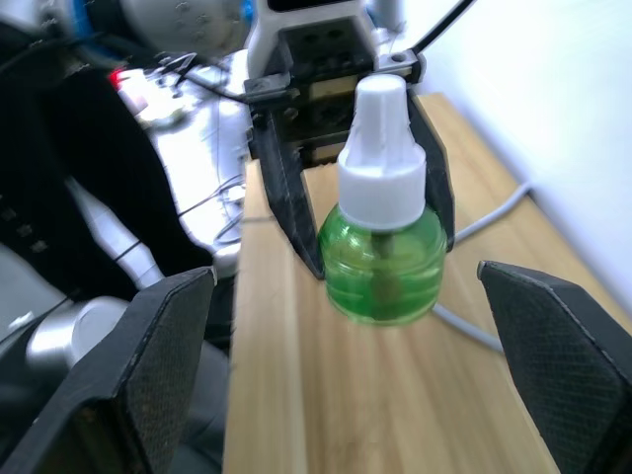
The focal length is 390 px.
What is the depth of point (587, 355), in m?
0.064
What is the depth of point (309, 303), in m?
0.329
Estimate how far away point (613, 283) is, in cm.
30.8
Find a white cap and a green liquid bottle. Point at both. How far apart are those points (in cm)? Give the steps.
White cap: pixel (380, 160), depth ≈ 9.9 cm
Green liquid bottle: pixel (382, 241), depth ≈ 11.3 cm
Difference across the image ≈ 2.1 cm
Depth difference = 11.3 − 9.9 = 1.4 cm
Distance = √(difference across the image² + depth difference²) = √(2.1² + 1.4²) = 2.5 cm
